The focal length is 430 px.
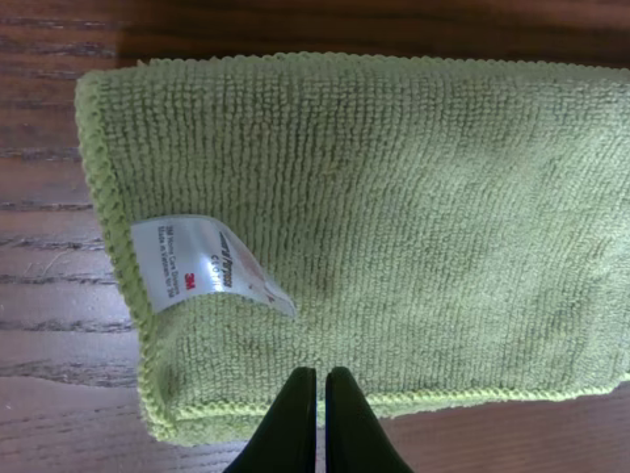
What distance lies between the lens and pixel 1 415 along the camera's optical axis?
0.121 meters

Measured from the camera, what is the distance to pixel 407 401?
0.429 ft

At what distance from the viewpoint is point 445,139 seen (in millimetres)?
97

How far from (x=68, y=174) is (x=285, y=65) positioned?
5.8cm

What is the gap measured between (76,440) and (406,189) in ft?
0.400

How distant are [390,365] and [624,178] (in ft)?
0.270

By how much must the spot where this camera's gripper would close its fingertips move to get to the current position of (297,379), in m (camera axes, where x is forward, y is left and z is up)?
(-0.011, 0.003, 0.006)

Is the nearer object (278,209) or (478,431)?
(278,209)

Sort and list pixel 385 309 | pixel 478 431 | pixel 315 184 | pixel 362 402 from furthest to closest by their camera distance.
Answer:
1. pixel 478 431
2. pixel 385 309
3. pixel 315 184
4. pixel 362 402

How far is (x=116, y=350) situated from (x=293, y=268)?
57mm

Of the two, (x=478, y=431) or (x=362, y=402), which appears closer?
(x=362, y=402)

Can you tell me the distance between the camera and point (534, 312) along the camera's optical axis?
12.8 cm

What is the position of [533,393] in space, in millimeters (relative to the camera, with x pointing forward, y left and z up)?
(139, -72, -52)

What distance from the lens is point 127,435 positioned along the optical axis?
0.131 meters

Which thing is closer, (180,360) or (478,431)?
(180,360)

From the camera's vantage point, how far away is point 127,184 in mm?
88

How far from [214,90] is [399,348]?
0.086 metres

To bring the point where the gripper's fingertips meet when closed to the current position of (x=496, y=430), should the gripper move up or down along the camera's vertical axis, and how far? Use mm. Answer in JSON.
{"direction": "down", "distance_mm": 41}

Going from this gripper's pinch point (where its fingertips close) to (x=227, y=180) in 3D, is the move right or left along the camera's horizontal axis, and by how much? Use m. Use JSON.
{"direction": "left", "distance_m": 0.019}

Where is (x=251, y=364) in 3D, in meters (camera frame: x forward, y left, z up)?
(0.118, 0.018, -0.035)

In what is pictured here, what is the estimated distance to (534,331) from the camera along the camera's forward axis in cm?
13.0

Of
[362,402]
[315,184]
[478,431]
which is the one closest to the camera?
[362,402]

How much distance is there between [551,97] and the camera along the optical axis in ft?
0.318

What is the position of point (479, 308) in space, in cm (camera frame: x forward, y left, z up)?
(12.4, -4.8, -2.1)

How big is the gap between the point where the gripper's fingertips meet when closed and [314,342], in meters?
0.024

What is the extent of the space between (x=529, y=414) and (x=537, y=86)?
0.415ft

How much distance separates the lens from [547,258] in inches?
4.77
